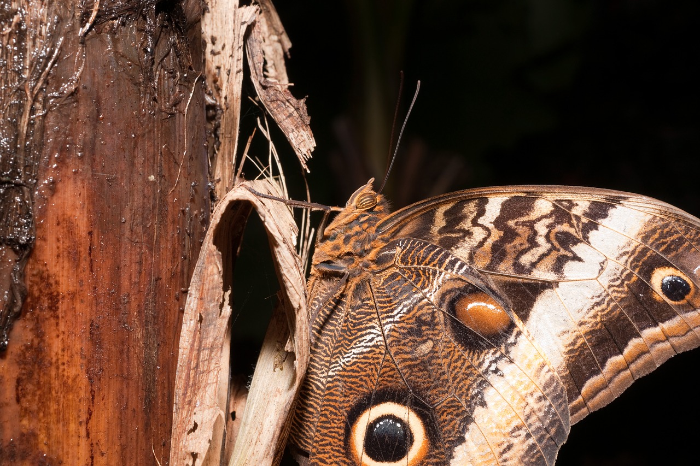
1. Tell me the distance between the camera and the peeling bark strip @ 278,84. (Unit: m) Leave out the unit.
0.148
